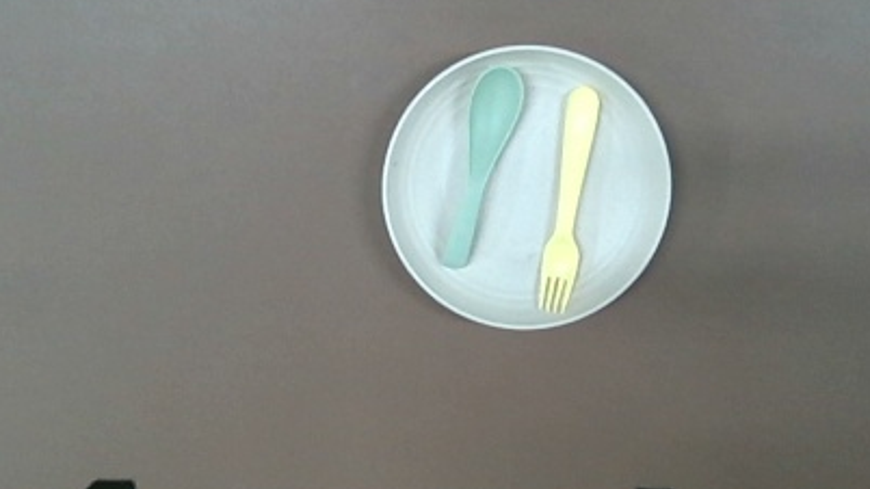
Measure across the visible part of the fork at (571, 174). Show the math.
Actual size ~ 16.1 cm
Opposite edges: (553, 313), (583, 88)
Size in pixels = sqrt((583 - 553)**2 + (313 - 88)**2) = 227 px
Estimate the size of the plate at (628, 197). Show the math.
Actual size ~ 20.1 cm
Opposite edges: (384, 187), (671, 187)
Size in pixels = 671 - 384 = 287 px
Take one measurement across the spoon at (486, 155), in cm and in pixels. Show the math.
Actual size ~ 13.7 cm
Opposite edges: (468, 259), (503, 68)
Size in pixels = sqrt((503 - 468)**2 + (259 - 68)**2) = 194 px
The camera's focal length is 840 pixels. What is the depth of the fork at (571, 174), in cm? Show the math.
Depth = focal length * actual size / size in pixels = 840 * 16.1 / 227 = 59.6 cm
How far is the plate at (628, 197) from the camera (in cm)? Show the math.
Depth = focal length * actual size / size in pixels = 840 * 20.1 / 287 = 58.8 cm
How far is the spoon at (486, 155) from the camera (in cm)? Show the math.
Depth = focal length * actual size / size in pixels = 840 * 13.7 / 194 = 59.3 cm
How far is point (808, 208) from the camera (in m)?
0.596
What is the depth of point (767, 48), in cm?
57.7
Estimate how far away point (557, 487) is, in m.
0.640
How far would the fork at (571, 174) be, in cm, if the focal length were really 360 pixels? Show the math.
Depth = focal length * actual size / size in pixels = 360 * 16.1 / 227 = 25.5 cm
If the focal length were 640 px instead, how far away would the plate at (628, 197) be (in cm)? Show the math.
Depth = focal length * actual size / size in pixels = 640 * 20.1 / 287 = 44.8 cm
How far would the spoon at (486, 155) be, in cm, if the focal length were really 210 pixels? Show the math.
Depth = focal length * actual size / size in pixels = 210 * 13.7 / 194 = 14.8 cm
